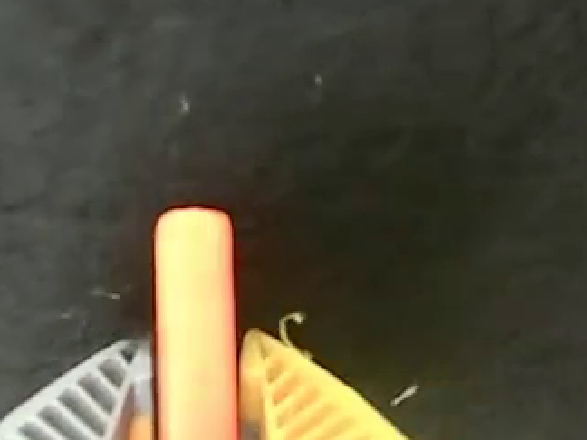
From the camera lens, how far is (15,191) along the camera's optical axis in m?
0.096

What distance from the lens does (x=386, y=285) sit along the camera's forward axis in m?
0.107

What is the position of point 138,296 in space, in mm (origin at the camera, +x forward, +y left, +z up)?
(106, 20, -10)

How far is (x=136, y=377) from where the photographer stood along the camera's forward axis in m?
0.109

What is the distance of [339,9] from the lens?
0.087 m

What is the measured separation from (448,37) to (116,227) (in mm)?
45

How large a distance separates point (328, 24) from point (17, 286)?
0.051 meters

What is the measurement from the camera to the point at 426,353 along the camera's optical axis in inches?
4.45

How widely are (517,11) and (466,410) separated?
58 millimetres

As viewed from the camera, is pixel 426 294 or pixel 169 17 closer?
pixel 169 17

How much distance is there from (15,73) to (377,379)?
63 millimetres

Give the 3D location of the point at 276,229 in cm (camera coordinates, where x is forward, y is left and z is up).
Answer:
(10.2, 0.2, -0.1)

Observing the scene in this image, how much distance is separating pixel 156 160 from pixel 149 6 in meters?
0.018

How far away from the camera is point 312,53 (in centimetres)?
9.0

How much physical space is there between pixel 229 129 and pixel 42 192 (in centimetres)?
2.4

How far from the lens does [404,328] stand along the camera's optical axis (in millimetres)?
111

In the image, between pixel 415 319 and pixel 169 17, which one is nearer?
pixel 169 17

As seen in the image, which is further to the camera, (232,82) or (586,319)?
(586,319)

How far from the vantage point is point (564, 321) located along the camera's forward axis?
11.1cm

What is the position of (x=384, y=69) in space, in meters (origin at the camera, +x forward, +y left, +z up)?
(0.091, -0.010, 0.016)

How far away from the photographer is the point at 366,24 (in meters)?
0.088
